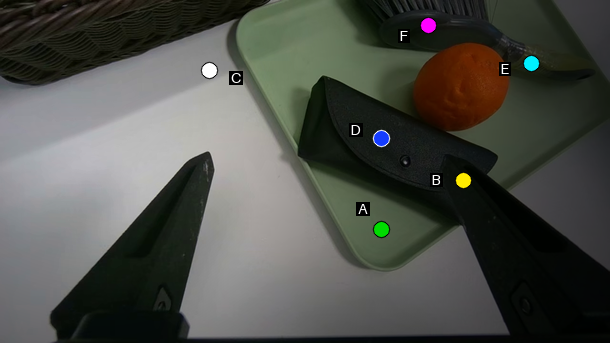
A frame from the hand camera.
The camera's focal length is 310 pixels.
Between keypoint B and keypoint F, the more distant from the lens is keypoint F.
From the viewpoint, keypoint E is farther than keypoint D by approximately 0.076 metres.
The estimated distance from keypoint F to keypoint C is 0.210 metres.
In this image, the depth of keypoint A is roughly 0.273 metres.
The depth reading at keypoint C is 0.279 metres.
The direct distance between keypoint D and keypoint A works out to 0.082 metres.
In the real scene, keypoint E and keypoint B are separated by 0.310 metres, point to point.
